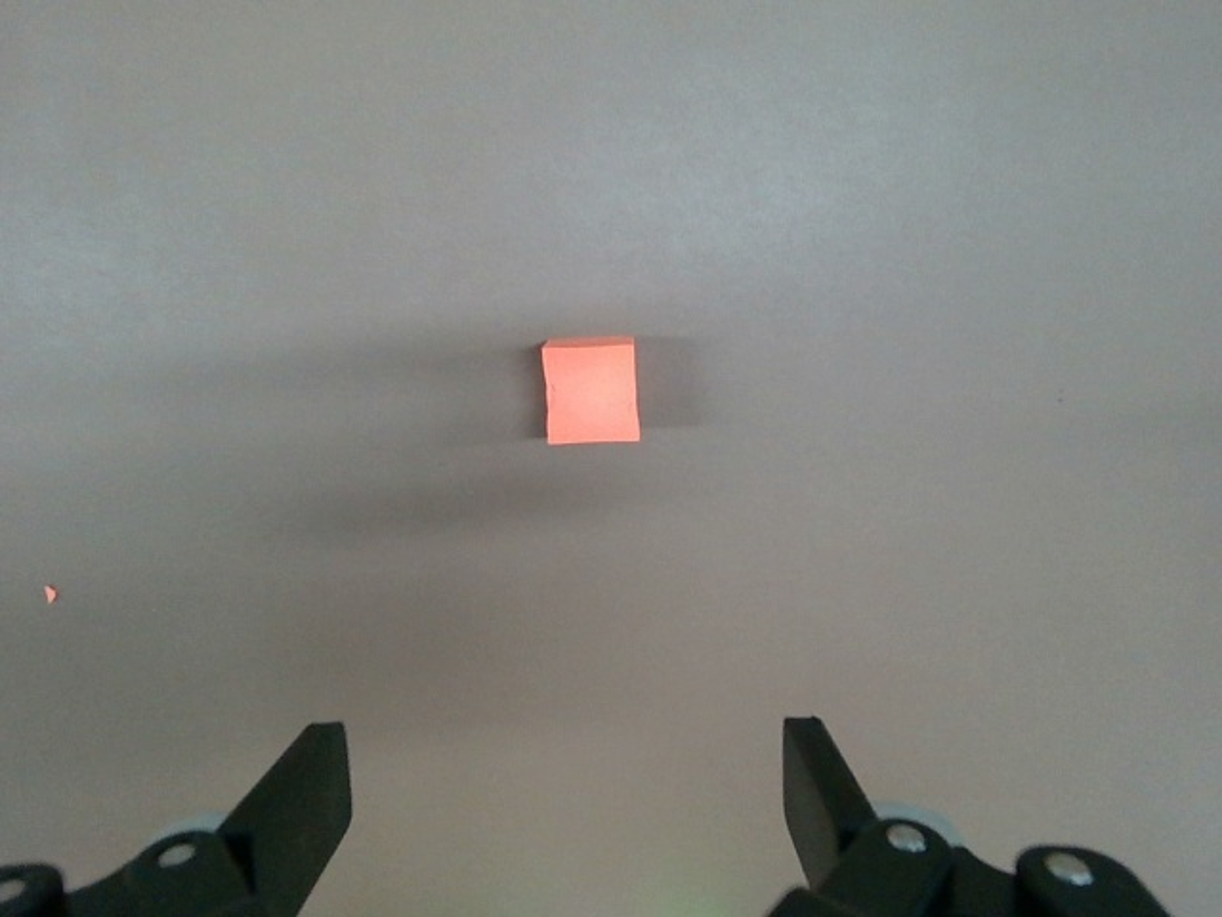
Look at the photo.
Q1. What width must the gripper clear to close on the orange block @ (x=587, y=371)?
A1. 2.2 in

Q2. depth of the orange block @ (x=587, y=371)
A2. 18.4 in

